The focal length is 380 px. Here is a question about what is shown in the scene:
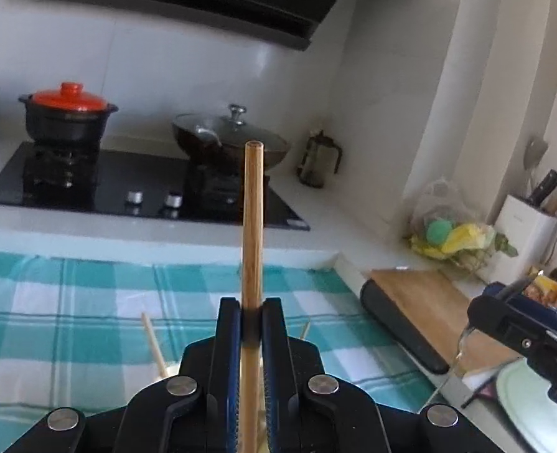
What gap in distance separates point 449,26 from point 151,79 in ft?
2.910

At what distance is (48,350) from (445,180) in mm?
1027

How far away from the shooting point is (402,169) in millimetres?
1026

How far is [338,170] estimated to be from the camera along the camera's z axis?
1.274 meters

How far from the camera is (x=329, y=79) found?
51.81 inches

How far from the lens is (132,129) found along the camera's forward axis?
1.126 meters

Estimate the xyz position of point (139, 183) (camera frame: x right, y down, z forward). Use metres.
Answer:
(-0.342, -0.105, 0.903)

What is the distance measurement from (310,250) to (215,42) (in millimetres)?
730

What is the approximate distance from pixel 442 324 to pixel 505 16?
89.1 centimetres

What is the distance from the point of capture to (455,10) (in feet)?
2.726

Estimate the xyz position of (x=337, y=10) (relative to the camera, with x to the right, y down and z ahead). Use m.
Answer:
(0.222, -0.761, 1.208)

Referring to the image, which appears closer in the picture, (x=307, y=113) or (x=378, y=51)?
(x=378, y=51)

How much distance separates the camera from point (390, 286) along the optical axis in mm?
752

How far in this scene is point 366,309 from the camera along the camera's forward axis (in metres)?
0.763

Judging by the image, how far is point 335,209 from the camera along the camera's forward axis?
1.171 m

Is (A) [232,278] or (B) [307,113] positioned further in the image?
(B) [307,113]

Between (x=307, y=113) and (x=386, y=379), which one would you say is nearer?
(x=386, y=379)

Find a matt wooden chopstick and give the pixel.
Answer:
(252, 260)
